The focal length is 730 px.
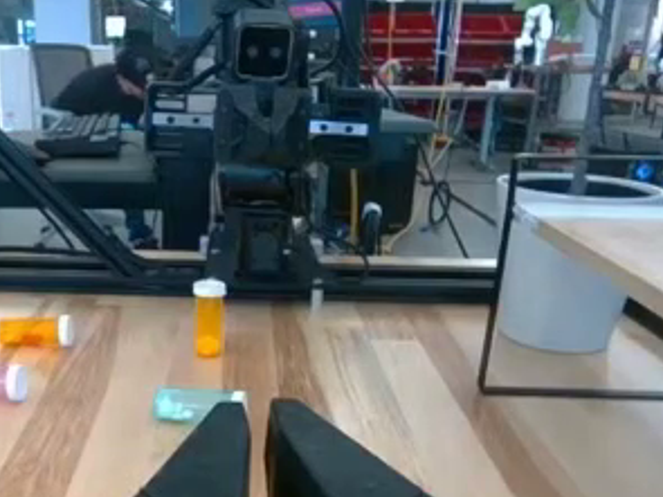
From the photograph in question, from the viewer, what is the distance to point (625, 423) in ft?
1.705

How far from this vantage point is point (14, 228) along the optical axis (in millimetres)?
856

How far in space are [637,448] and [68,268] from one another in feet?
1.753

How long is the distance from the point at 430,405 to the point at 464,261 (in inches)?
12.70

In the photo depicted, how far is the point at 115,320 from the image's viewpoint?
60.8cm

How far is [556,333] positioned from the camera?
65.1 cm

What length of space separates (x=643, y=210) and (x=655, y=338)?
5.74 inches

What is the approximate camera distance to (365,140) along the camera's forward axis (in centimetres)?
61.8

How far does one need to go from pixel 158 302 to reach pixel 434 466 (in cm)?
31.8

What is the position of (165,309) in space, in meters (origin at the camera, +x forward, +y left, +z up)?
(0.647, 0.152, -0.055)

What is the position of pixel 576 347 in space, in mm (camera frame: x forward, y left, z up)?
(652, -198, -84)

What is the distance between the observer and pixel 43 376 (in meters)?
0.499

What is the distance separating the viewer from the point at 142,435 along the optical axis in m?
0.437

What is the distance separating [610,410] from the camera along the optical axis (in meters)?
0.539

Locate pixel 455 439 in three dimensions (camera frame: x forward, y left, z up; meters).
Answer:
(0.475, -0.075, -0.121)

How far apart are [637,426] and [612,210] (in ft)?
0.518

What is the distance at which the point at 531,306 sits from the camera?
0.657 m

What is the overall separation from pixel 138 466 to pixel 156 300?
0.276 meters
